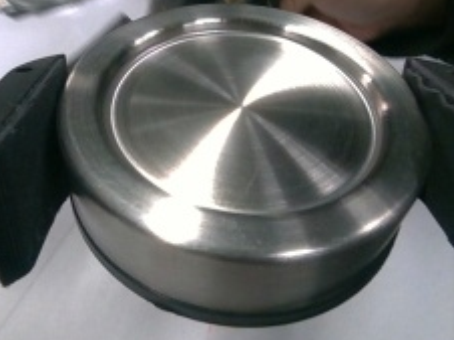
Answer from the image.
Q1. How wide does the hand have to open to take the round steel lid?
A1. 2.7 inches

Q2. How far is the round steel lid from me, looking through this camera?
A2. 3.6 inches

